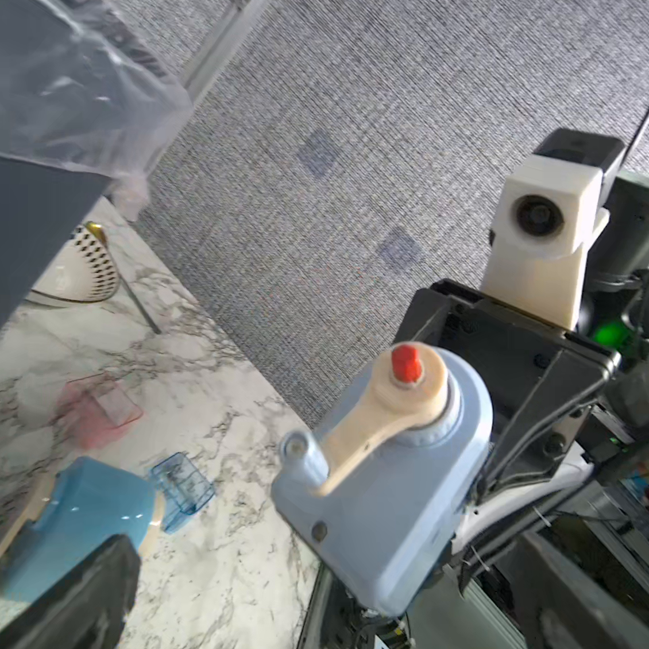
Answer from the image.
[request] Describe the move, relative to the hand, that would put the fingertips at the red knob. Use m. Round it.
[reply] Right 0.03 meters, up 0.03 meters, forward 0.04 meters
